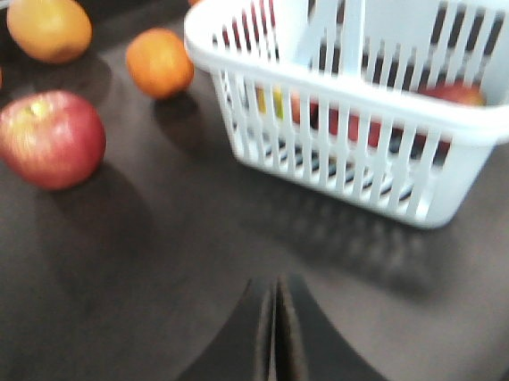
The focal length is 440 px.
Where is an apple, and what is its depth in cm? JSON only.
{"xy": [52, 131], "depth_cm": 39.4}
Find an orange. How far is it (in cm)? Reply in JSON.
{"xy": [159, 66], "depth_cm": 48.9}
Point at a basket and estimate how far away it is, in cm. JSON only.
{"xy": [318, 79], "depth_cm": 29.3}
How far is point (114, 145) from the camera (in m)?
0.488
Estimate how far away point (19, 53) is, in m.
0.611
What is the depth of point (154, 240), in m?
0.400
